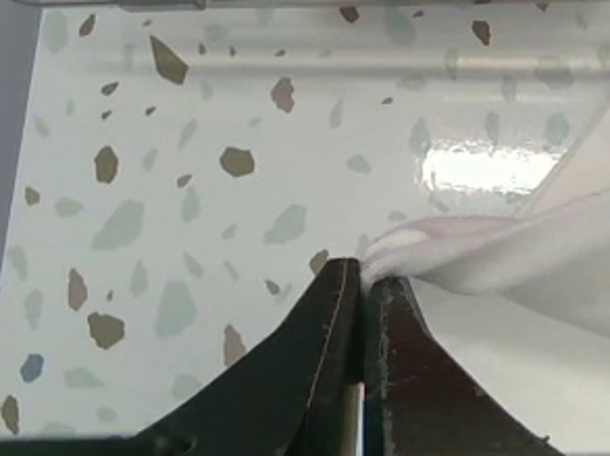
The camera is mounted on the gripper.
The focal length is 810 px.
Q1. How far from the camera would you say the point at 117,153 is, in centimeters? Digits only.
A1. 42.4

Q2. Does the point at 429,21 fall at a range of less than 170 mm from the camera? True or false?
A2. False.

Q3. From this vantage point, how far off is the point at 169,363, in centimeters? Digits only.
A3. 40.3

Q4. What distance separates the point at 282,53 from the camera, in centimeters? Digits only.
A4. 38.6

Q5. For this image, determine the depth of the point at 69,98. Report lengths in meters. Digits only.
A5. 0.440

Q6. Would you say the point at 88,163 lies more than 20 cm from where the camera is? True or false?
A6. True.

